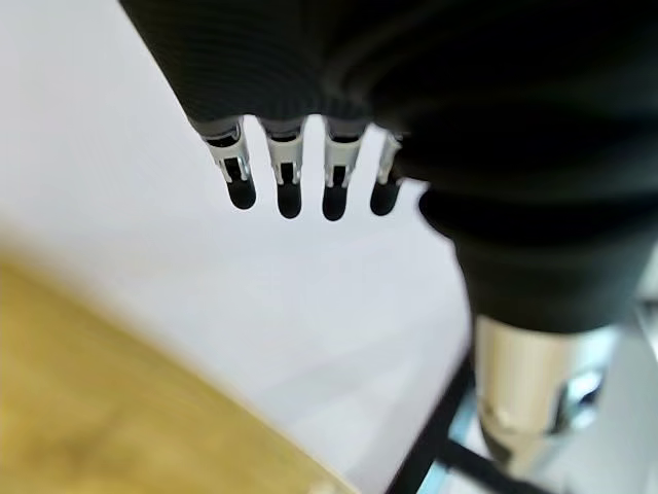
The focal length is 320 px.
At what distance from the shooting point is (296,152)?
13.3 cm

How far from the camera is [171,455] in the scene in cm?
15.6

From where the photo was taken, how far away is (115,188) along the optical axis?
0.165m

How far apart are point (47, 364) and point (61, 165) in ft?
0.305

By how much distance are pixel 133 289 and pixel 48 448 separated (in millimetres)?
73

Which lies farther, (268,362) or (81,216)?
(268,362)

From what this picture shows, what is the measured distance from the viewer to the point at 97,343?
149 millimetres

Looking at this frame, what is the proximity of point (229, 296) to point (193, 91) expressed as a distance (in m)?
0.133

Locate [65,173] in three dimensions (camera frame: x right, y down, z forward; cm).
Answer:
(-13.1, -4.5, 15.3)

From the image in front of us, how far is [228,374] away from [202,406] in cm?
2.0

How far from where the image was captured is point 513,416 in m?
0.086

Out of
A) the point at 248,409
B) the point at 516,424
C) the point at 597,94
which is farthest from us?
the point at 248,409

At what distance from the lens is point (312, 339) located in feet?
0.700

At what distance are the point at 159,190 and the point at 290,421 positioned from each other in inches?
6.05

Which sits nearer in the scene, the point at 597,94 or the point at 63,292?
the point at 597,94

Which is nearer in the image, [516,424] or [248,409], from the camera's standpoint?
[516,424]

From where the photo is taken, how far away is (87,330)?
5.81 inches

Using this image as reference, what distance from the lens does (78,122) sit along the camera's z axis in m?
0.160

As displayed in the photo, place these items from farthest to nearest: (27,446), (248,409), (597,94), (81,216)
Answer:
(248,409) → (81,216) → (27,446) → (597,94)

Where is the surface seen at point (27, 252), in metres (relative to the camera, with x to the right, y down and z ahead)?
(-0.137, -0.006, 0.140)

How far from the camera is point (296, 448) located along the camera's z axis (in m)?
0.194

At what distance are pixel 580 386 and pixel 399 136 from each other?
71 millimetres

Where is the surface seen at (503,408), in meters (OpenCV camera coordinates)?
(0.045, 0.038, 0.087)
